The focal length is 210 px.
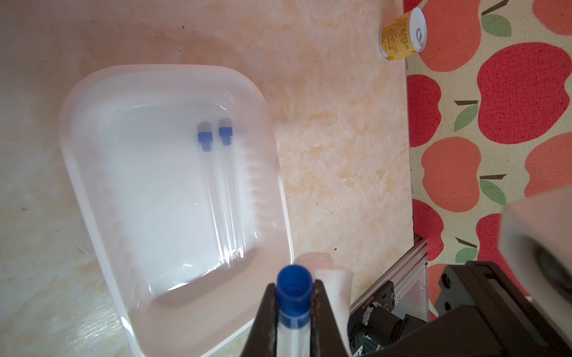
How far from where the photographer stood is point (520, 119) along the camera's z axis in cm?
44.0

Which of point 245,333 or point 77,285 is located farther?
point 245,333

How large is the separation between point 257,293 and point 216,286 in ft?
0.176

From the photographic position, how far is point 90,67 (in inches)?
7.47

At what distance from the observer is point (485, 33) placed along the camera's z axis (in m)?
0.452

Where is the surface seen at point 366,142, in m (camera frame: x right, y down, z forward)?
(0.167, -0.070, 0.441)

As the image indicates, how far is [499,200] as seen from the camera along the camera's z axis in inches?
19.60

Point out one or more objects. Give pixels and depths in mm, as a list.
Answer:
- test tube (292,341): 89 mm
- tray (69,143): 139 mm

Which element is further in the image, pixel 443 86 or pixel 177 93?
pixel 443 86

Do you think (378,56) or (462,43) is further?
(462,43)

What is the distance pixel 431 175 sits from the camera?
603 mm

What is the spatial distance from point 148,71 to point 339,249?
386 millimetres

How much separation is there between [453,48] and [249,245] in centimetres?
62.5

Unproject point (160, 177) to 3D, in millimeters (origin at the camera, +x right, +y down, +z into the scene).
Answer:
(-132, -1, 226)

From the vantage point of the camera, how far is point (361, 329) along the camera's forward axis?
0.446 m

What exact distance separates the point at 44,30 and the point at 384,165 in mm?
535

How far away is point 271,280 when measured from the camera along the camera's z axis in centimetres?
26.6

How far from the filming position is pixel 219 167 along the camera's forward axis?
261mm
